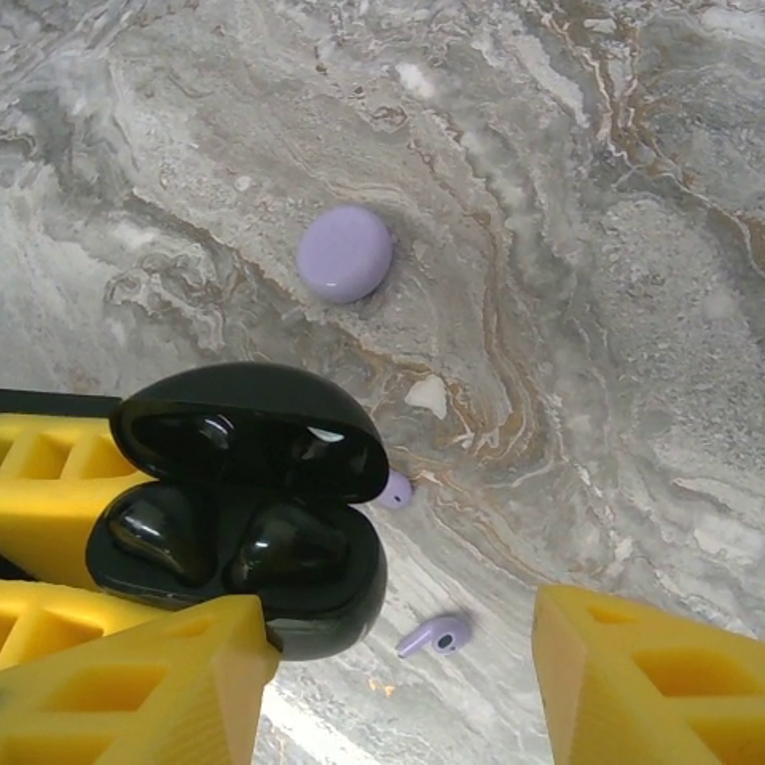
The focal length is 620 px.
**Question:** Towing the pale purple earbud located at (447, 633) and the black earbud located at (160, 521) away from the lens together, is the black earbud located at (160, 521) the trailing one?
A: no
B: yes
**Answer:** B: yes

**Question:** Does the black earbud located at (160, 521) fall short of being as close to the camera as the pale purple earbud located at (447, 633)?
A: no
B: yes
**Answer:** A: no

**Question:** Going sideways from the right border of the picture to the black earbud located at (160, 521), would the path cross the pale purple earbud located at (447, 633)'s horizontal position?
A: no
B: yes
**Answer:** B: yes

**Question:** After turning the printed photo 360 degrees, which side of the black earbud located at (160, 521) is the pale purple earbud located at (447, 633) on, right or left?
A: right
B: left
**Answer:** A: right

